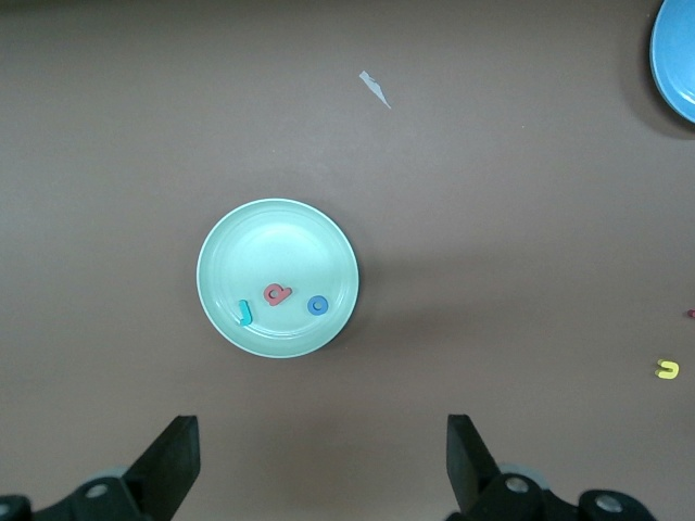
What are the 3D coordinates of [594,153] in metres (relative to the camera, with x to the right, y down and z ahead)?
(0.297, -0.136, 0.508)

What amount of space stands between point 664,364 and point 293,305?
0.486 m

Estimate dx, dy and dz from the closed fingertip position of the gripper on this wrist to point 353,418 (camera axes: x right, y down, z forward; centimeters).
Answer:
(1.4, 14.4, 40.0)

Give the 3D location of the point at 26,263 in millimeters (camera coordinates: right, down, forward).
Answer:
(-421, -3, 541)

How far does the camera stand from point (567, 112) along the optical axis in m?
0.502

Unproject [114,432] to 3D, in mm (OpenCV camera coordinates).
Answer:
(-325, 230, 573)

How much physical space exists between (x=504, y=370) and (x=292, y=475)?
32.2 cm

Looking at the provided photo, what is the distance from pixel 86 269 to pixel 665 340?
75.6cm

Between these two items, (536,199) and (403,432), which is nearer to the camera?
(536,199)

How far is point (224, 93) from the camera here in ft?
1.662

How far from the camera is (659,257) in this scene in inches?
20.70

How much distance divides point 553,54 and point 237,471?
671mm

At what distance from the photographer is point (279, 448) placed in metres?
0.573

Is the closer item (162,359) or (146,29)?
(146,29)

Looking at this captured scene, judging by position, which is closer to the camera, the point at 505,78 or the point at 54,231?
the point at 505,78

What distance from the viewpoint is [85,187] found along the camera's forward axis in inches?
20.69

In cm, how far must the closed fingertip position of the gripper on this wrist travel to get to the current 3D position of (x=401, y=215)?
38.8

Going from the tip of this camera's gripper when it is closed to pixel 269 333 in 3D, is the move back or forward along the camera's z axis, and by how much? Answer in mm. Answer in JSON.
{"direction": "forward", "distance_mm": 374}

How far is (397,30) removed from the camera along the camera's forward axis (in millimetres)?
493

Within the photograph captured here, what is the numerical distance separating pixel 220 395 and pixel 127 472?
1.571 feet

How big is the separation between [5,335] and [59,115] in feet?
0.982

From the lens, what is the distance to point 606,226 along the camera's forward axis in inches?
20.51

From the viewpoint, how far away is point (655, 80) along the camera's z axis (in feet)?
1.575

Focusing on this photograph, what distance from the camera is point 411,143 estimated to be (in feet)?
1.678

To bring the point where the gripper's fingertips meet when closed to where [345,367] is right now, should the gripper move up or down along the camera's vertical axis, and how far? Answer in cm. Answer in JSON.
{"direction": "down", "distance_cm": 7.2}
